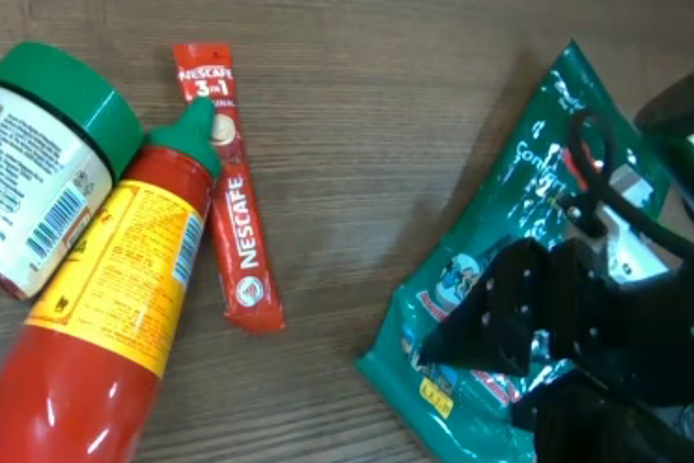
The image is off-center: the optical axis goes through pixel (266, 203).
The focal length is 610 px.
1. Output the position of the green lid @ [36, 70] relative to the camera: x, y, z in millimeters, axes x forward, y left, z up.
(226, 85, 50)
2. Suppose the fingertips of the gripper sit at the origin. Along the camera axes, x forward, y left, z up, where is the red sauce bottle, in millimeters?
(115, 67, -35)
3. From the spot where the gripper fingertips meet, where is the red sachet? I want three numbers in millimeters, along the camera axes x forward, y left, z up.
(220, 31, 109)
